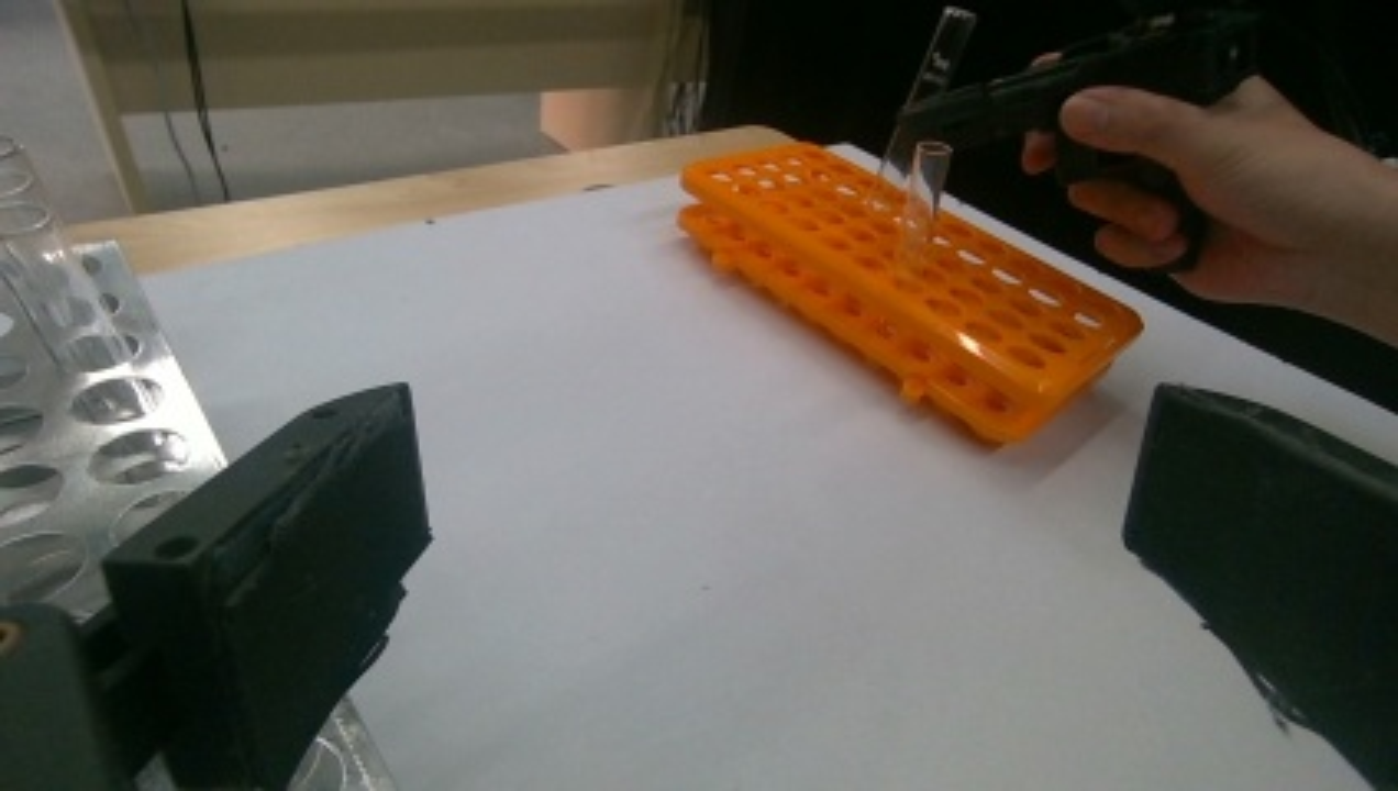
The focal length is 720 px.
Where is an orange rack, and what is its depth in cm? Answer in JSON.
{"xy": [994, 334], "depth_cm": 33.5}
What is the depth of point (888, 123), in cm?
134.1
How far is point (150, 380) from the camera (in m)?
0.187
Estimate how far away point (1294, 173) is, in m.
0.287
